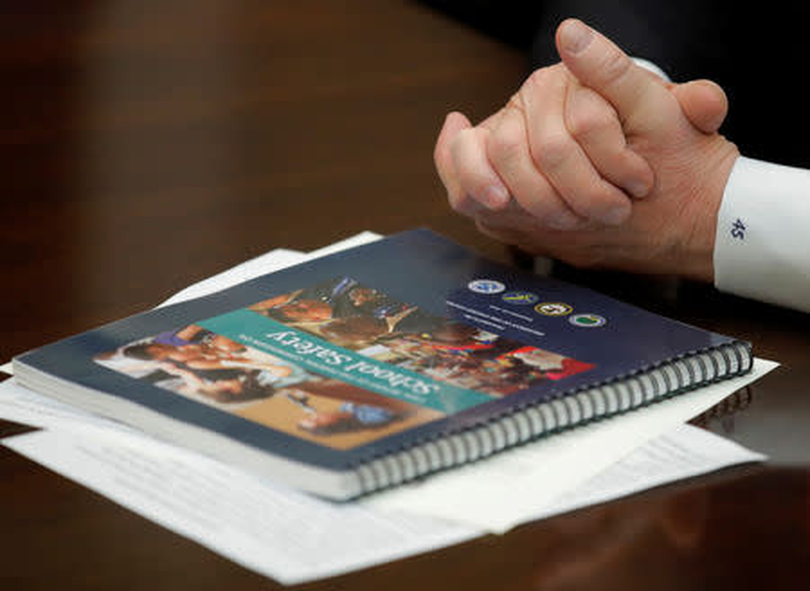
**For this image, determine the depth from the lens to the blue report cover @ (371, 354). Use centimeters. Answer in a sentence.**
I'd say 97.2 centimeters.

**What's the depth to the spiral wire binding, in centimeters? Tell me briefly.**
92.3 centimeters, roughly.

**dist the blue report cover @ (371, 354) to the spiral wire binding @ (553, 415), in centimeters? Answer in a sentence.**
That's roughly 10.1 centimeters.

